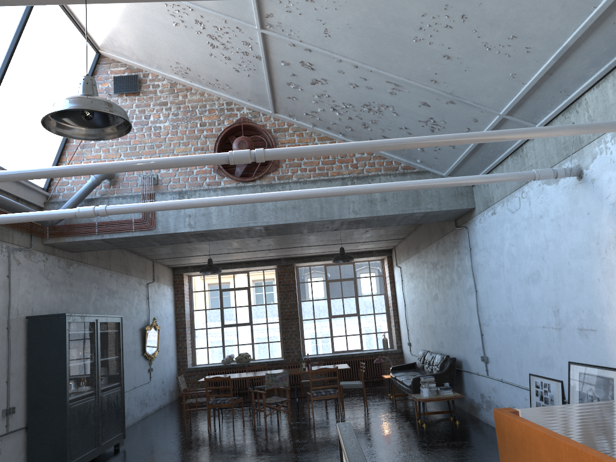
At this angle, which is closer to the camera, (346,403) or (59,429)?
(59,429)

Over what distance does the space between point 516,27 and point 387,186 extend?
5.77 ft

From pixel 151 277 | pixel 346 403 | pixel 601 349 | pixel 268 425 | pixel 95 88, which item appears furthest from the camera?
pixel 151 277

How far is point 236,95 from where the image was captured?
8.54 metres

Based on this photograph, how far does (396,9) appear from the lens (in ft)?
16.1

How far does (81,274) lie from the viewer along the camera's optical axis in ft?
31.8

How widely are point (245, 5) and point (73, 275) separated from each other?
5886 mm

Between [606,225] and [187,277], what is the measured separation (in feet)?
46.1

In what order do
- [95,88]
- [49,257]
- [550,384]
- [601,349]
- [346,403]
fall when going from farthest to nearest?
[346,403] > [49,257] > [550,384] > [601,349] > [95,88]

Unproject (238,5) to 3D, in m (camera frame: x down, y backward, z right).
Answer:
(-2.48, -5.86, -0.76)

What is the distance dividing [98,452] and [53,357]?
1920 mm

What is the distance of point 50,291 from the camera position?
8454mm

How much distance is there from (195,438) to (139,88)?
617 cm

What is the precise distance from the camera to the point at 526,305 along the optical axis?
6783 millimetres

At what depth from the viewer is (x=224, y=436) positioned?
31.2 ft

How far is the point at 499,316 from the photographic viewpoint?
25.5 ft

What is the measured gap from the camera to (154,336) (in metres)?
13.6

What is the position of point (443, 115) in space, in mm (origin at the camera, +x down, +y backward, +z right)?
(-1419, -6570, 1671)

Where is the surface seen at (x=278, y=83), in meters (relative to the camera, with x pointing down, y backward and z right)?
(-2.07, -7.49, -0.42)

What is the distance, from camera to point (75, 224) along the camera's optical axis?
834 cm

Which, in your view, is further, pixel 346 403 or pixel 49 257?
pixel 346 403

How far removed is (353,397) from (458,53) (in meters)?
9.53
